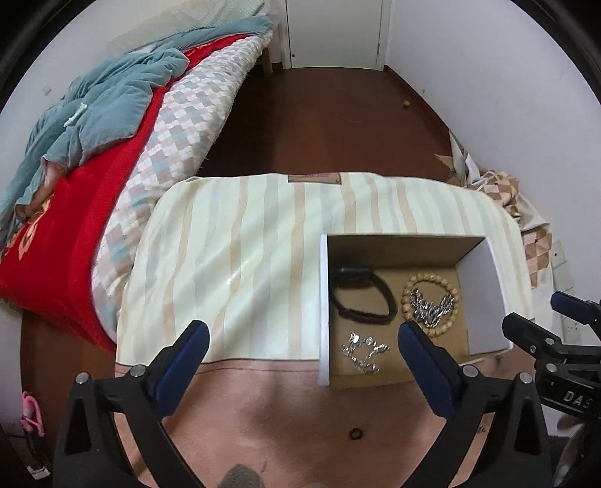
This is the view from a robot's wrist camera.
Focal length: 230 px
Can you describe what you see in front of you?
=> You are in a bedroom, over a surface covered with a striped cream cloth and a pinkish-brown covering, with an open box of jewelry and a black wristband on it. A bed with red and blue bedding is on the left, and a white door is at the far end of the dark reddish-brown floor. Parts of a black gripper with dark blue pads show at the edges of the view.
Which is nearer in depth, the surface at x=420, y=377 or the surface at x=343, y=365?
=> the surface at x=420, y=377
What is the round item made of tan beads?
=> It is a beaded bracelet.
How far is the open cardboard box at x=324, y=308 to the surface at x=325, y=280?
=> ~22mm
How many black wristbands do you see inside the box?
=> There is one black wristband in the box.
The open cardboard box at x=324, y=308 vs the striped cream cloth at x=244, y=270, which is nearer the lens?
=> the open cardboard box
